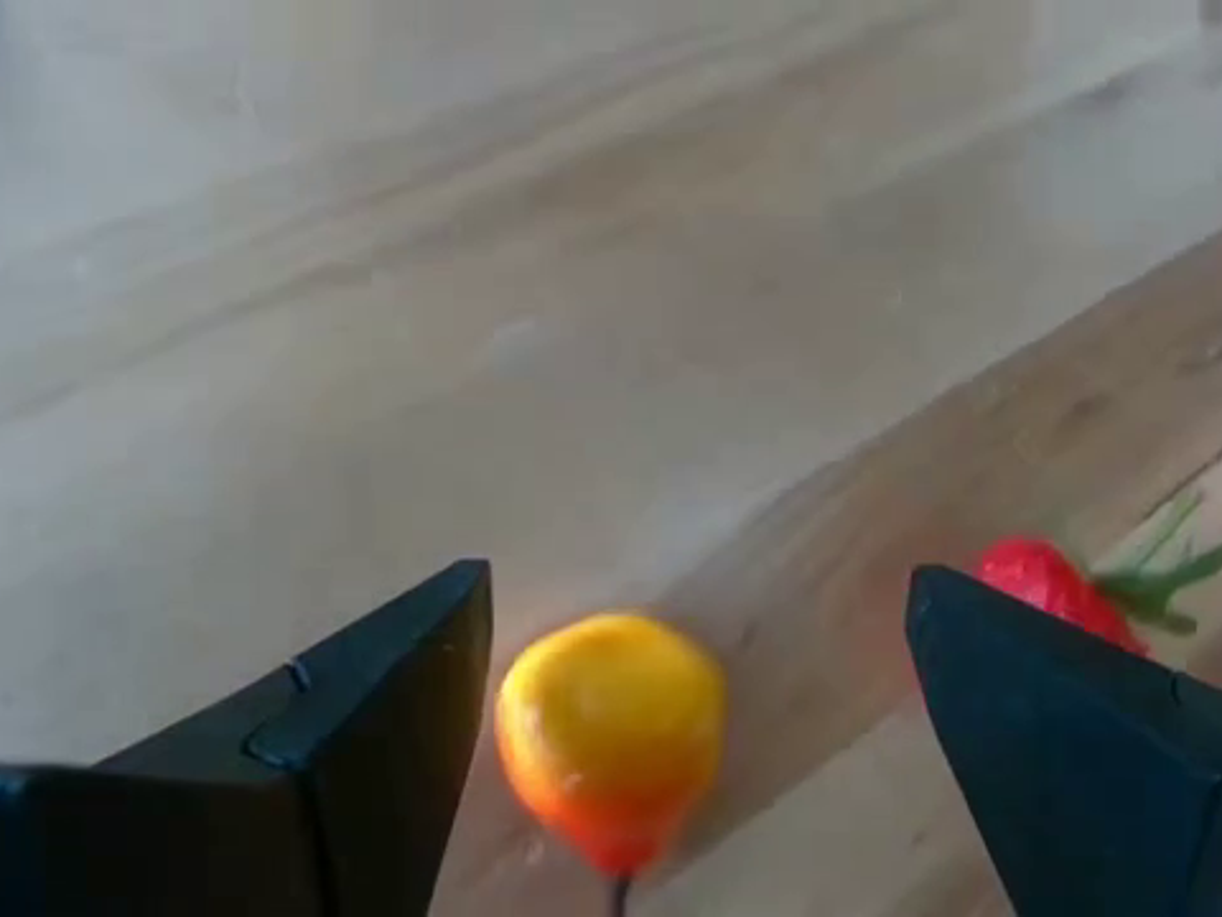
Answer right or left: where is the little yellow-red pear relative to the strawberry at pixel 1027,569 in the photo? left
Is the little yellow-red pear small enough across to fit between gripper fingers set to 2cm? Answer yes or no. no
